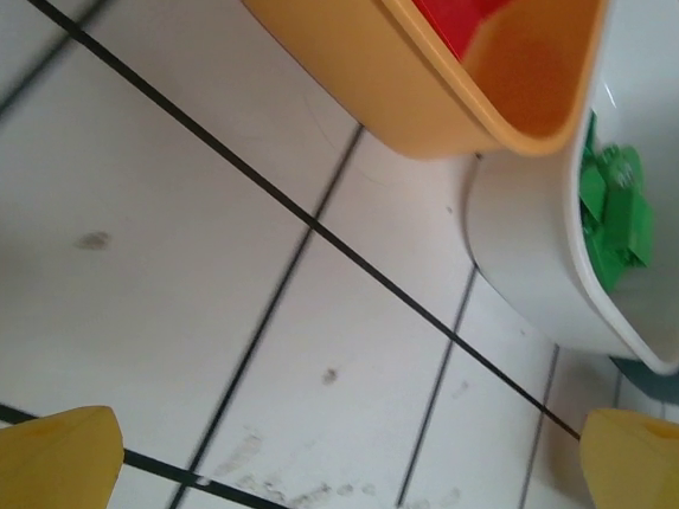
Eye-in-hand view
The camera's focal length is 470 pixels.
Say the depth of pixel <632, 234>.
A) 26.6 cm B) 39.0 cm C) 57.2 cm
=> A
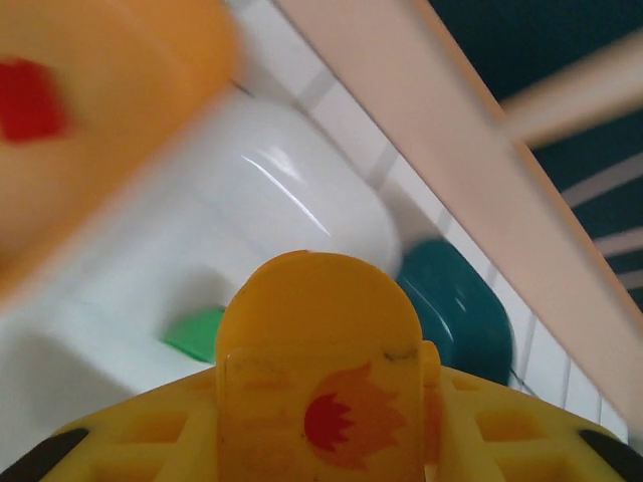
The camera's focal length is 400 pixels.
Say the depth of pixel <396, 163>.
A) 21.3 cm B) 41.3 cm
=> B
